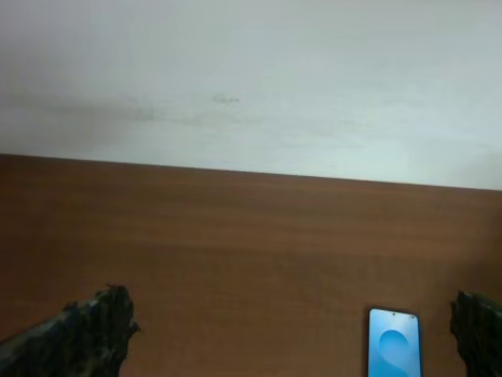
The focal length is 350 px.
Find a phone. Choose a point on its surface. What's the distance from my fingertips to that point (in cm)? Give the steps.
Where the fingertips would meet: pixel (295, 307), depth ≈ 9.5 cm
Phone: pixel (392, 334), depth ≈ 50.7 cm
Forward = object depth − fingertip depth = 50.7 − 9.5 = 41.2 cm
Right of the fingertips ≈ 13.6 cm
Down from the fingertips ≈ 18.5 cm
Total distance = √(forward² + right² + down²) = √(41.2² + 13.6² + 18.5²) = 47.2 cm
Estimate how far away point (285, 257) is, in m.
0.563
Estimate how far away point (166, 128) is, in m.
0.555
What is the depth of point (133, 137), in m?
0.576
